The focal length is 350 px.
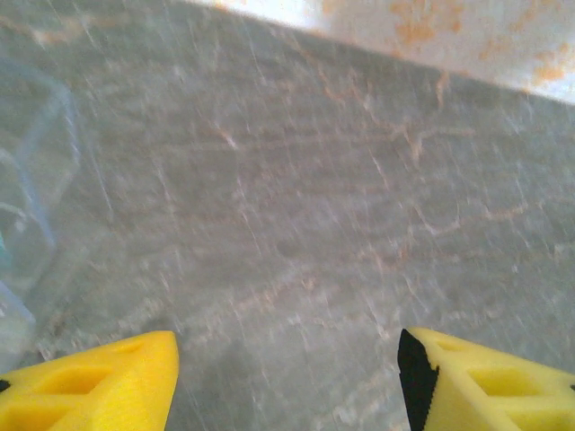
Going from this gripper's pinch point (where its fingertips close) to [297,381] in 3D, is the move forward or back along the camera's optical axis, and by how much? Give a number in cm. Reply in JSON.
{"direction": "forward", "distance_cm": 8.5}

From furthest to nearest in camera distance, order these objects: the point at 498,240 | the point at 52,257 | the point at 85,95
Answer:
the point at 498,240 → the point at 85,95 → the point at 52,257

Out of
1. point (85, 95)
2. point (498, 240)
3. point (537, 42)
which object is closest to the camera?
point (85, 95)

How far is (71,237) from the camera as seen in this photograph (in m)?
0.166

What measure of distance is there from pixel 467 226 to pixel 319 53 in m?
0.165

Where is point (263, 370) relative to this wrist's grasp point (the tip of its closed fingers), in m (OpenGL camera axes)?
(-0.011, -0.042, -0.081)

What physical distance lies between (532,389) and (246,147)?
0.587ft

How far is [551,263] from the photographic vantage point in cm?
26.6

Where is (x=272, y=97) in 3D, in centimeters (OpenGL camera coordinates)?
(-0.7, 7.8, -23.1)

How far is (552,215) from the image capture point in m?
0.285

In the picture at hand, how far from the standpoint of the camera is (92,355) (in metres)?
0.075

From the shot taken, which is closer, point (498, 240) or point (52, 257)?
point (52, 257)

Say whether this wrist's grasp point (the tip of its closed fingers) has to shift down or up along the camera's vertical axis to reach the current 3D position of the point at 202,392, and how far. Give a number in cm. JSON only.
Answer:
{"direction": "down", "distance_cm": 4.7}

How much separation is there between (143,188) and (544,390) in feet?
0.582

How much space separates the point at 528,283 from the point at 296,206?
18.2cm

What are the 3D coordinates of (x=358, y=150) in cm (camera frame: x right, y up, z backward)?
(5.1, 4.5, -24.0)

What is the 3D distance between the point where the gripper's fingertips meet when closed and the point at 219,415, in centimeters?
9.4

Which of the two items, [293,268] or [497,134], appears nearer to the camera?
[293,268]

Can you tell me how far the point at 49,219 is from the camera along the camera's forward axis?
0.543 ft

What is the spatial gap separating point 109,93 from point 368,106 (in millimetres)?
171

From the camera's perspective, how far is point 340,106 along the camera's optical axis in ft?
0.813

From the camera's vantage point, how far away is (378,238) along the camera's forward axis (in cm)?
22.2

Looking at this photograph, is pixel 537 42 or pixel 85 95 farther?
pixel 537 42

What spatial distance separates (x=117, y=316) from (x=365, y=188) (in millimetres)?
161

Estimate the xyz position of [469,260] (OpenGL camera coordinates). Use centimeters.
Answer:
(12.8, -3.0, -24.1)

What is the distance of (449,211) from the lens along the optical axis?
250 millimetres

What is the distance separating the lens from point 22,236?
0.160 meters
